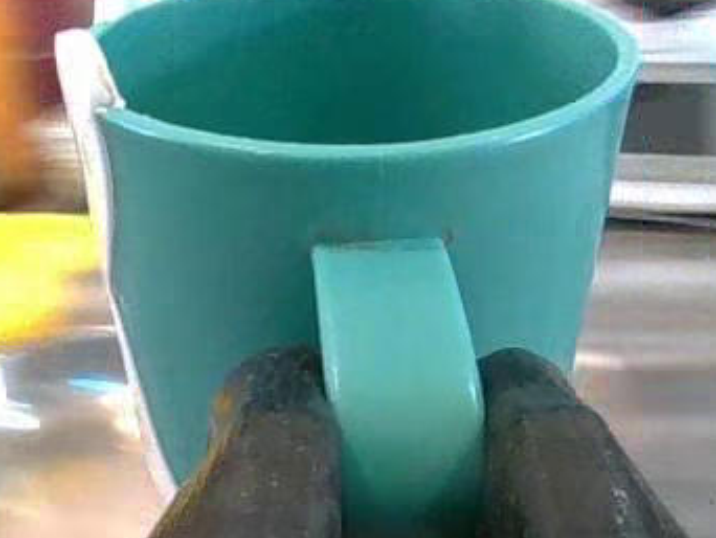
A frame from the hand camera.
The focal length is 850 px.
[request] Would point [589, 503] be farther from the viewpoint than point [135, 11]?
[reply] No.
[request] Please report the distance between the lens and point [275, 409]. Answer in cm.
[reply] 7.7
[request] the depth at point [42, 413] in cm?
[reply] 33.0
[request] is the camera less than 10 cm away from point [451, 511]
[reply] Yes.
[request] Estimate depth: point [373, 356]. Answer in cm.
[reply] 8.0
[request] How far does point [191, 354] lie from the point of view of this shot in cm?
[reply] 11.6
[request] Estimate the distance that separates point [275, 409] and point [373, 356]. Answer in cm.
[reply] 1.0
